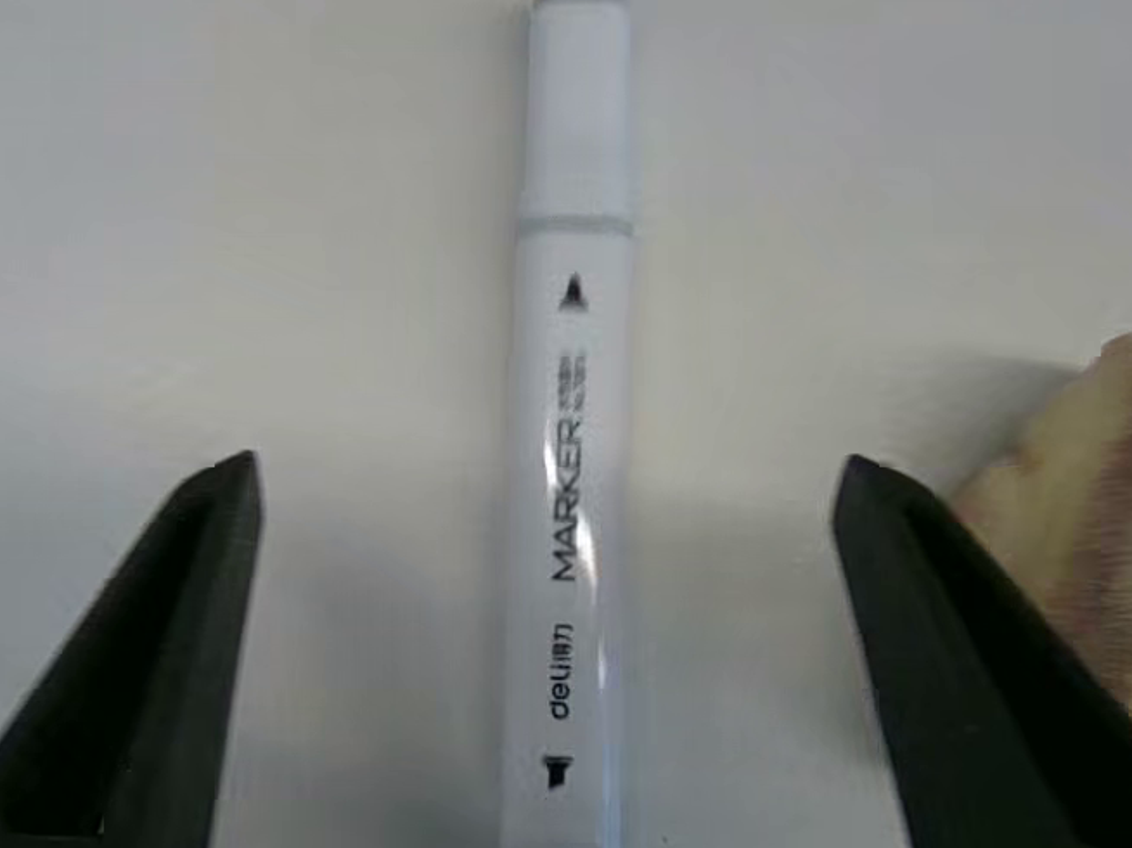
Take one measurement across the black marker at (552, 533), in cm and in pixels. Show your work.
Real size ~ 1.6 cm
Edges: (508, 533), (622, 535)
Apparent size = sqrt((622 - 508)**2 + (535 - 533)**2) = 114 px
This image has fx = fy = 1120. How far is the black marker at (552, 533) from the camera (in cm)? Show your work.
Depth = focal length * real size / apparent size = 1120 * 1.6 / 114 = 15.7 cm
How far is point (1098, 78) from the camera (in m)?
0.16
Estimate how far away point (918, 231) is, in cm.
16.2
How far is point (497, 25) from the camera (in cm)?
17.3
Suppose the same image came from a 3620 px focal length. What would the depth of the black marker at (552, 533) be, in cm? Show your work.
Depth = focal length * real size / apparent size = 3620 * 1.6 / 114 = 50.8 cm
